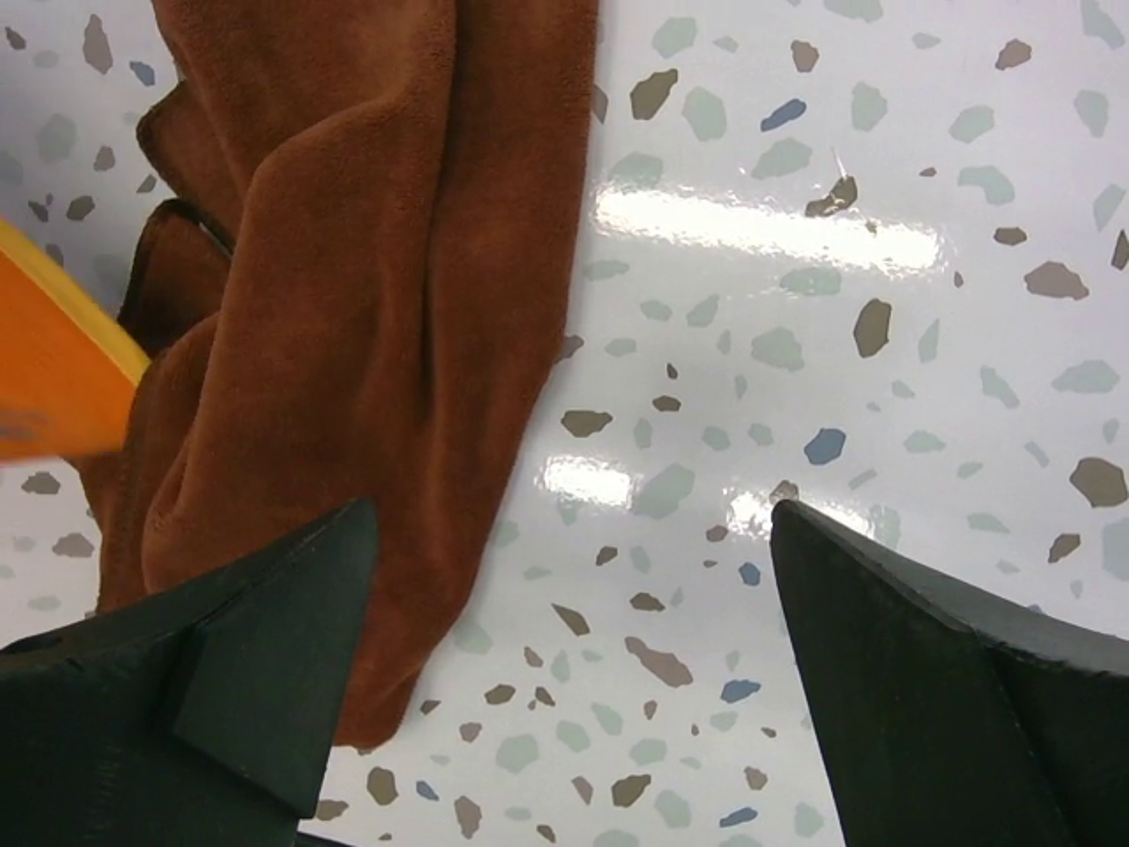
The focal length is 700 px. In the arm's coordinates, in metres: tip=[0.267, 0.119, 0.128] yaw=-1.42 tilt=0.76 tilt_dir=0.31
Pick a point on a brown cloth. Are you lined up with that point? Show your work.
Brown cloth: at (381, 150)
Going straight down, the gripper lands at: (622, 441)
Gap right in the picture ≈ -0.076 m
Gap up in the picture ≈ 0.101 m
Picture right, in the arm's axes = (cos(yaw), sin(yaw)) = (cos(-1.42), sin(-1.42)) = (0.150, -0.989)
Picture up, in the arm's axes = (-sin(yaw), cos(yaw)) = (0.989, 0.150)
Move = gap right × picture right + gap up × picture up = -0.076 × (0.150, -0.989) + 0.101 × (0.989, 0.150) = (0.088, 0.090) m
New position = tip + move = (0.267, 0.119) + (0.088, 0.090) = (0.355, 0.209) m
Distance to move = √(0.088² + 0.090²) = 0.126 m
Lined up (within 0.02 m)? 0.126 ≥ 0.02, so no
